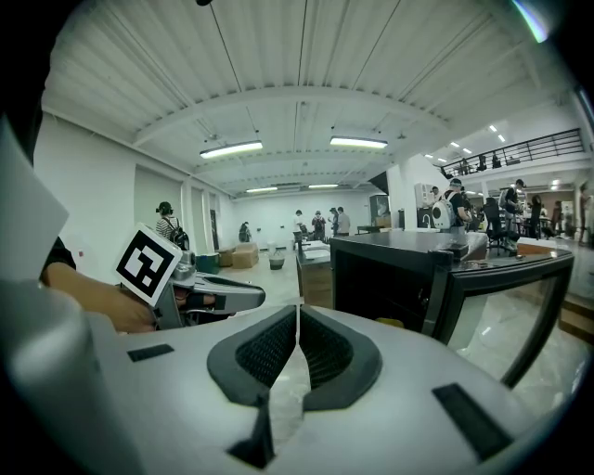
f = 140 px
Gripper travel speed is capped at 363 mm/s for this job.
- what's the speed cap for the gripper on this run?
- The gripper's travel speed is capped at 363 mm/s.
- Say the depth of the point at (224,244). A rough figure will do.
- about 4.8 metres
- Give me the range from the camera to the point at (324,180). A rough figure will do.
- about 4.6 metres
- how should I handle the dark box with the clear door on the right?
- Gently, don't knock the open door
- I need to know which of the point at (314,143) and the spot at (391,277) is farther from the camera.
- the point at (314,143)
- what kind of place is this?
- Large indoor workshop or lab
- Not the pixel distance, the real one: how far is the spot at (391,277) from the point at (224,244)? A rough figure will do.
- about 5.3 metres
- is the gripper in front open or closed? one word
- Closed
